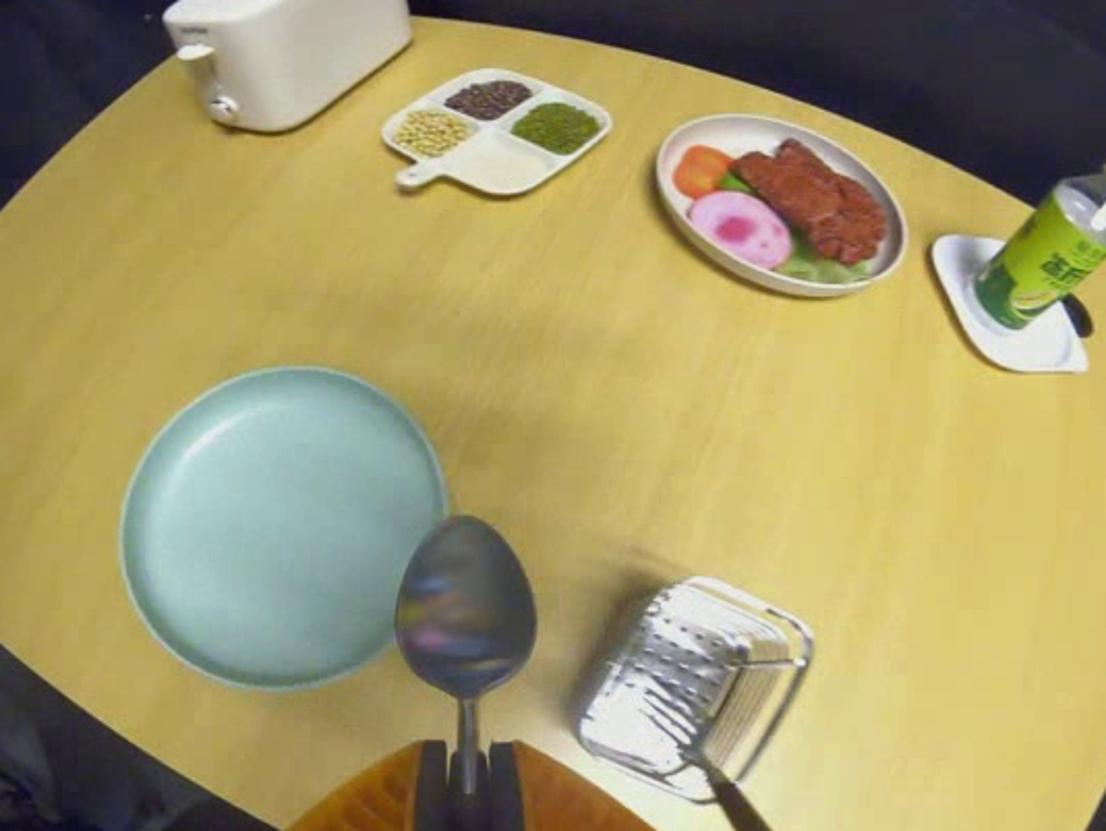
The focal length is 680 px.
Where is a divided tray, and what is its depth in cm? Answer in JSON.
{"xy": [496, 131], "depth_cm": 48.7}
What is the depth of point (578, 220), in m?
0.464
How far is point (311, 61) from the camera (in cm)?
45.9
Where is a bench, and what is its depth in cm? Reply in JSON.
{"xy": [585, 398], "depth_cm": 41.3}
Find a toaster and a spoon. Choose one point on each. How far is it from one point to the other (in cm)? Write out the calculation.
Toaster: pixel (286, 30), depth ≈ 40.9 cm
Spoon: pixel (464, 610), depth ≈ 15.7 cm
Offset across the image ≈ 47.7 cm
Depth offset = 40.9 − 15.7 = 25.2 cm
Distance = √(offset across the image² + depth offset²) = √(47.7² + 25.2²) = 53.9 cm
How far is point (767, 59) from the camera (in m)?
0.508
